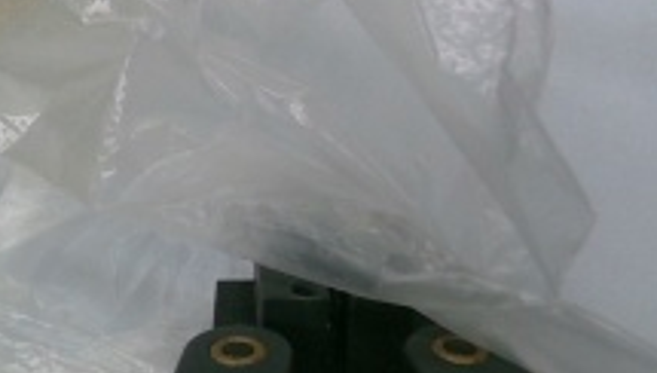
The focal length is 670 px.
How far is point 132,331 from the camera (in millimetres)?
97

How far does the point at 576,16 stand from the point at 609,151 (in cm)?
3.5

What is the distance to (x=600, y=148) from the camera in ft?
0.36

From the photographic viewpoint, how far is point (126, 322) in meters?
0.10

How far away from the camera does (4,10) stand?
144 mm

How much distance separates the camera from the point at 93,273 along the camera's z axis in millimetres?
103

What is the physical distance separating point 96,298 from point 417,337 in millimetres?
52

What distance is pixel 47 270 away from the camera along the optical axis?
103 millimetres

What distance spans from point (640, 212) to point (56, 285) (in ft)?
0.30

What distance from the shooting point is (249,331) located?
75mm

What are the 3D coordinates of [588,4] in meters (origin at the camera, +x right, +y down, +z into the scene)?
(0.051, -0.036, 0.139)

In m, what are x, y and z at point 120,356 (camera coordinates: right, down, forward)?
(-0.031, 0.025, 0.094)

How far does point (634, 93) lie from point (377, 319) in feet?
0.26

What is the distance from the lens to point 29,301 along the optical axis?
99 millimetres

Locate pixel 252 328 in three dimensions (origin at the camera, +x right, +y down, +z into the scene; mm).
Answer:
(-9, 16, 76)

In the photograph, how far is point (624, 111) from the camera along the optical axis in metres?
0.13

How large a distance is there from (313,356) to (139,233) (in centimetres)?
4.4
